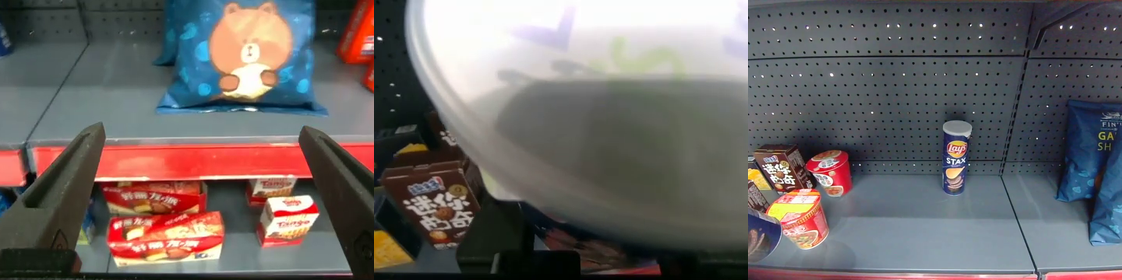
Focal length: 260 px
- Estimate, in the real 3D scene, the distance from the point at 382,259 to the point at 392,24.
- Approx. 0.325 m
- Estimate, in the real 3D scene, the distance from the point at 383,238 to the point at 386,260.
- Approx. 0.047 m
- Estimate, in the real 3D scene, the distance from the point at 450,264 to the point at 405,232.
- Approx. 0.072 m
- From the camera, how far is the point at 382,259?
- Approx. 0.335 m
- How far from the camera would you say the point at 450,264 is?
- Approx. 0.343 m
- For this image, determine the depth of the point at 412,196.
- Approx. 0.287 m
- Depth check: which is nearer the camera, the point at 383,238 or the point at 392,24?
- The point at 383,238
